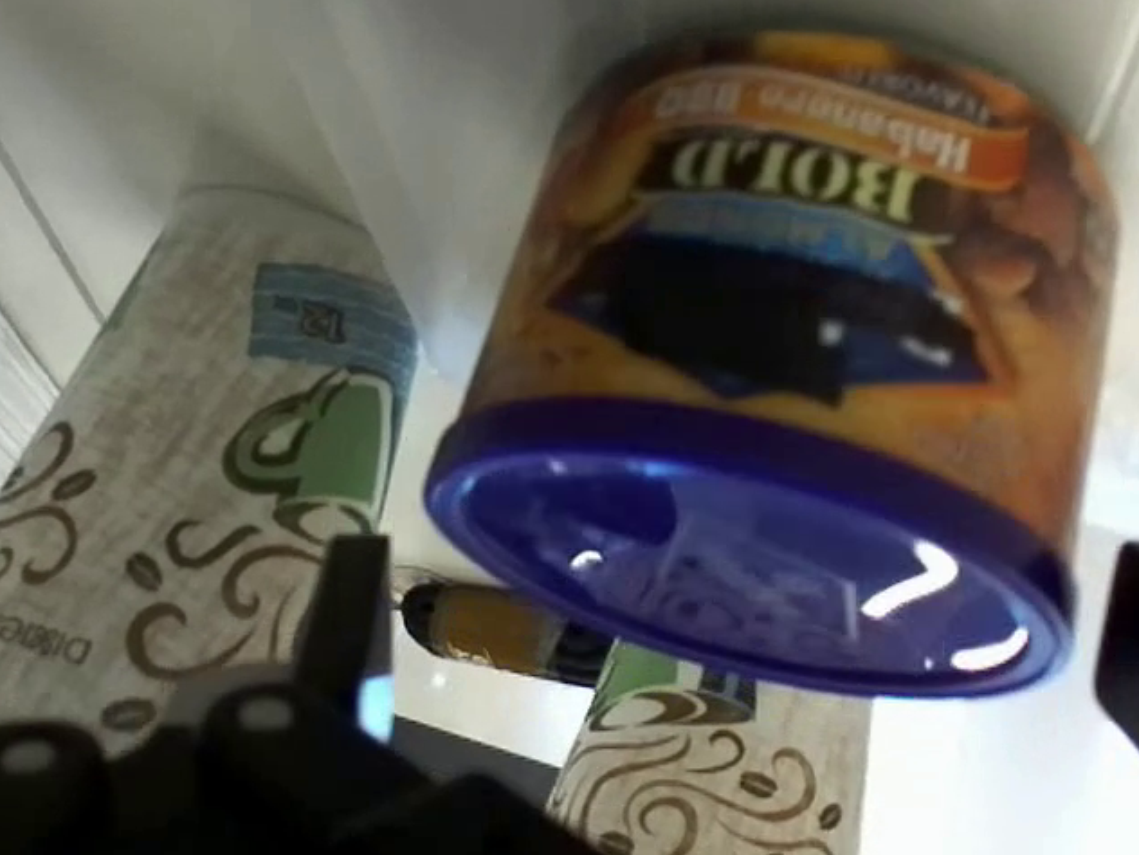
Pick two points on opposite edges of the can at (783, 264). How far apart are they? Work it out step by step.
Real size ~ 9.1 cm
Edge pixels: (736, 669), (810, 33)
Apparent size = sqrt((810 - 736)**2 + (669 - 33)**2) = 640 px
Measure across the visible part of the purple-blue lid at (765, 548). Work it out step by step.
Real size ~ 7.8 cm
Edge pixels: (431, 470), (1070, 621)
Apparent size = sqrt((1070 - 431)**2 + (621 - 470)**2) = 657 px
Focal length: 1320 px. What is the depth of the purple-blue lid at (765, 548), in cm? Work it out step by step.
Depth = focal length * real size / apparent size = 1320 * 7.8 / 657 = 15.7 cm
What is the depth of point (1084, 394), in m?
0.162
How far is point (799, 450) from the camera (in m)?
0.144
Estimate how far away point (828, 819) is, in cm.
29.8
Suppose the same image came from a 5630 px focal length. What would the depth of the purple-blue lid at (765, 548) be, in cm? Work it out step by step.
Depth = focal length * real size / apparent size = 5630 * 7.8 / 657 = 66.8 cm
